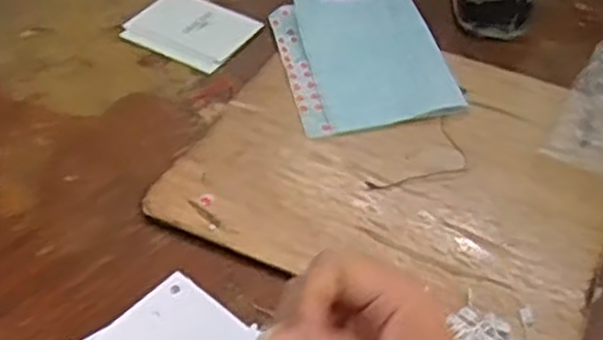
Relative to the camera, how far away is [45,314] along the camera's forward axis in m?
0.48

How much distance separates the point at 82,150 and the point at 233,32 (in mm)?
161

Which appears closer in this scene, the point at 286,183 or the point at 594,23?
the point at 286,183

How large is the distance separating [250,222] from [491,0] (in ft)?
0.91

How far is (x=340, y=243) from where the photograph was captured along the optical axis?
493 millimetres

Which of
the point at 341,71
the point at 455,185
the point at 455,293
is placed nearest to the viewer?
the point at 455,293

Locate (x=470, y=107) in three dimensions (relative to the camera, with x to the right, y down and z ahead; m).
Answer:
(0.127, -0.047, 0.571)

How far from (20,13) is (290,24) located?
0.22 metres

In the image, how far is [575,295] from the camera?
46.2cm

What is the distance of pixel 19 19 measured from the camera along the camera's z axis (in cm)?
65.8

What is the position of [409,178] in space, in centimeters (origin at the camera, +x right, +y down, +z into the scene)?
(7.5, 0.6, 53.6)

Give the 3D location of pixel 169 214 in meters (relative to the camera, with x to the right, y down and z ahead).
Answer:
(-0.083, 0.028, 0.514)

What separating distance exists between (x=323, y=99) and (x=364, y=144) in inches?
2.06

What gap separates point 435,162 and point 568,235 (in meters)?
0.10

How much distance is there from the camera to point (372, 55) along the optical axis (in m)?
0.62

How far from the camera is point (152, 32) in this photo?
2.127ft

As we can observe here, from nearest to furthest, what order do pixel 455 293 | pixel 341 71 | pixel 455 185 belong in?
pixel 455 293 → pixel 455 185 → pixel 341 71

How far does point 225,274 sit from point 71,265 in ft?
0.31

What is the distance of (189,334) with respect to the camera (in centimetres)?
45.3

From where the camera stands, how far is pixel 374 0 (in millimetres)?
656

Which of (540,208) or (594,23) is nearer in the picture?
(540,208)

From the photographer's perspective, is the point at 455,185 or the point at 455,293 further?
the point at 455,185

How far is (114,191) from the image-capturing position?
535 mm
